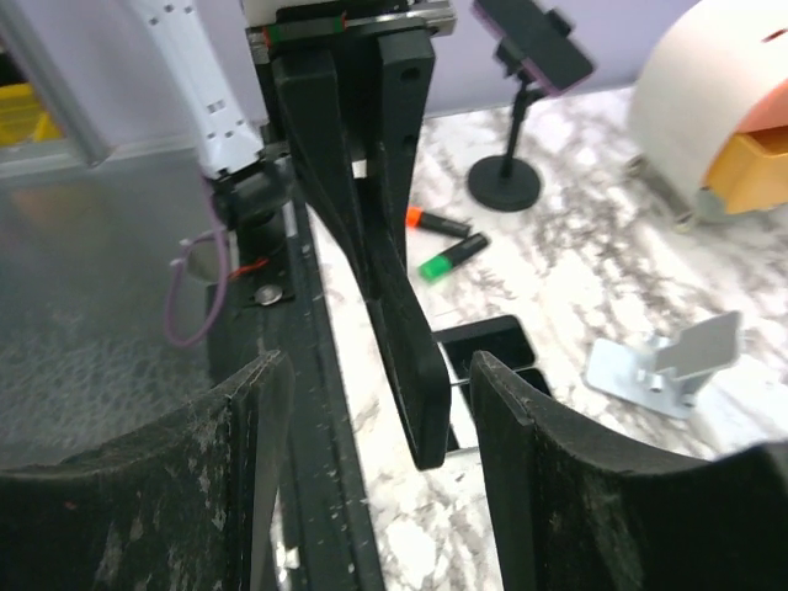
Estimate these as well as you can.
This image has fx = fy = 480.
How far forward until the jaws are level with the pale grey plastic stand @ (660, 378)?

0.168 metres

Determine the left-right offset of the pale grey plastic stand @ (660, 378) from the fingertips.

Right 0.272 metres

